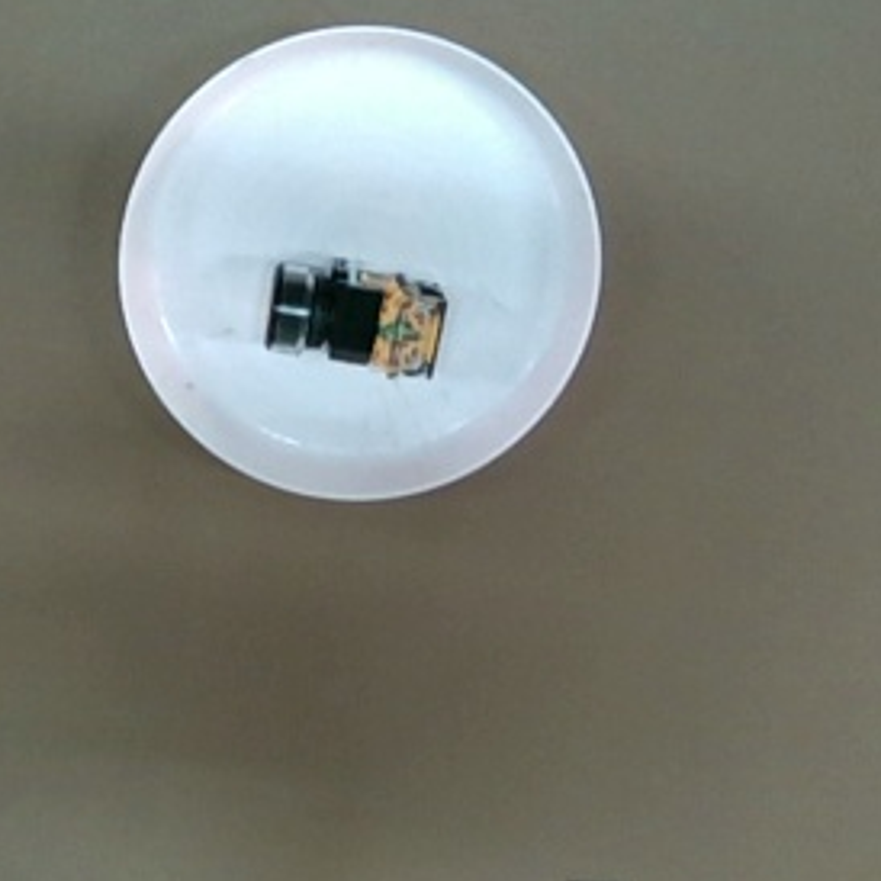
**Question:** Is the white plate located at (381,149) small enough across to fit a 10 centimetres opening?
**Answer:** No.

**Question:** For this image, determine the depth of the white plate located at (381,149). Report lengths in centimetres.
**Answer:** 47.6

